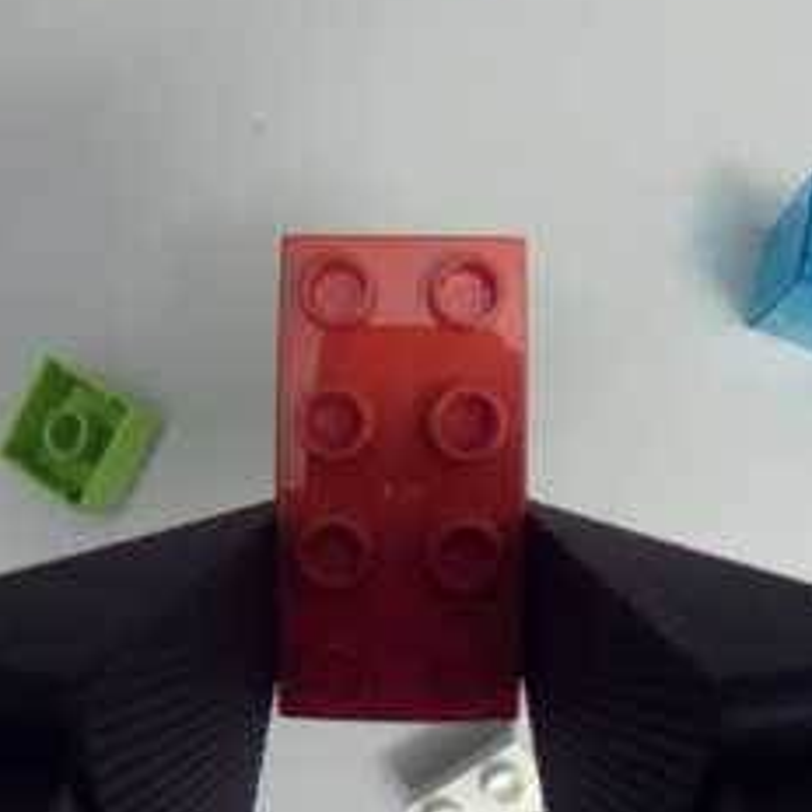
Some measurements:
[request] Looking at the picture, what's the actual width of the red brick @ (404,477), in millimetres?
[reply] 31 millimetres.
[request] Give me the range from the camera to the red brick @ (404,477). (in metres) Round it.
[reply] 0.10 metres.
